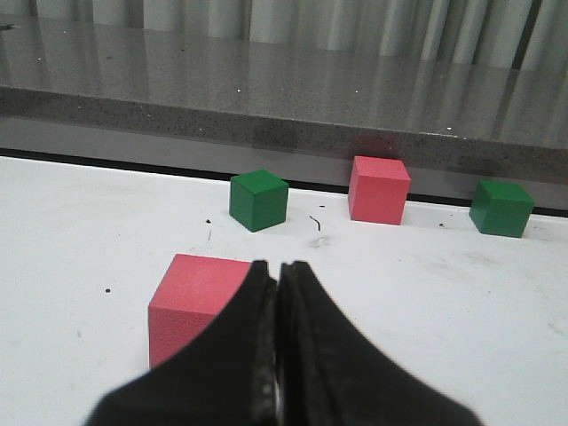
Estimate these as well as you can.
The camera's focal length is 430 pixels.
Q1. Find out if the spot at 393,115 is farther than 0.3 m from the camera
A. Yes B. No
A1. A

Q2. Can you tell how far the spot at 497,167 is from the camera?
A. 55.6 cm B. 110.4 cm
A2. A

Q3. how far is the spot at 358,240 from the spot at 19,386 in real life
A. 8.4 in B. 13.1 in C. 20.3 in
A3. B

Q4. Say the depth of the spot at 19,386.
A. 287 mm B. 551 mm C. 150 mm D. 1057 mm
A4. A

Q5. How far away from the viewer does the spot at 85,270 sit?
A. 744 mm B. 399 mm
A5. B

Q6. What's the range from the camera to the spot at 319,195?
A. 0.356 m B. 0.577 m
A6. B

